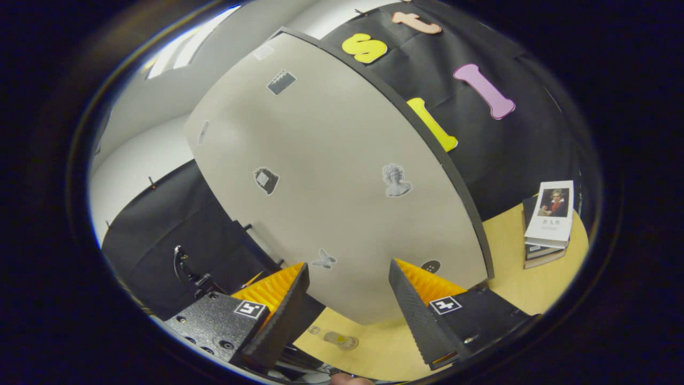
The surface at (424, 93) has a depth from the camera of 53.4 centimeters.
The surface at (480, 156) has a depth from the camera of 50.5 centimeters.
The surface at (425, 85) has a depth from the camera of 51.2 centimeters.
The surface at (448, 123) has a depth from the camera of 53.3 centimeters.
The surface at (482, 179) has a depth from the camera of 52.9 centimeters.
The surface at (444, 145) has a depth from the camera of 57.1 centimeters.
